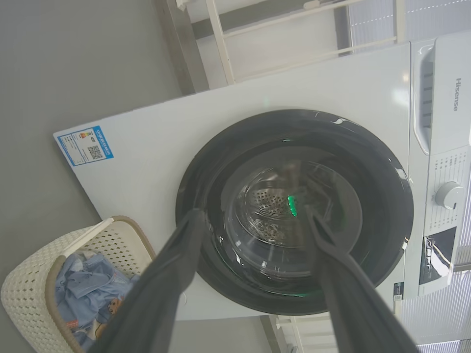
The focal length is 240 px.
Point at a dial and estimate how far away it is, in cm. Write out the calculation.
Position in the image: (449, 195)
Edges: (442, 206), (456, 182)
Apparent size = sqrt((456 - 442)**2 + (206 - 182)**2) = 28 px
Real size ~ 5.1 cm
Distance from the camera = focal length * real size / apparent size = 240 * 5.1 / 28 = 43.7 cm
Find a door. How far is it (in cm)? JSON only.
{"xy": [386, 196], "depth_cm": 43.8}
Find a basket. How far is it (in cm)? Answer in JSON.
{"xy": [23, 304], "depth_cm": 33.1}
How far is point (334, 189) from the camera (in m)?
0.489
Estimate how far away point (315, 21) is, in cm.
102.8
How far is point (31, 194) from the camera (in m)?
0.434
